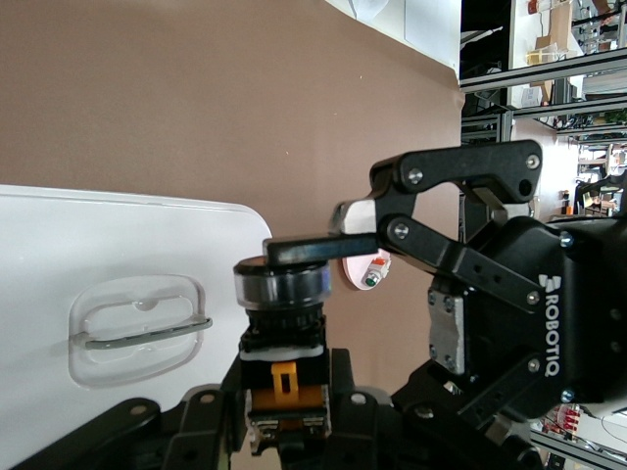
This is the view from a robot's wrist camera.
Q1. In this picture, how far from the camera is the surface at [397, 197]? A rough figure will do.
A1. ~14 cm

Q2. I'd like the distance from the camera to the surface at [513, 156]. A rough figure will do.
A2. ~14 cm

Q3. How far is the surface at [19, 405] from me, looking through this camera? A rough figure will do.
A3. ~28 cm

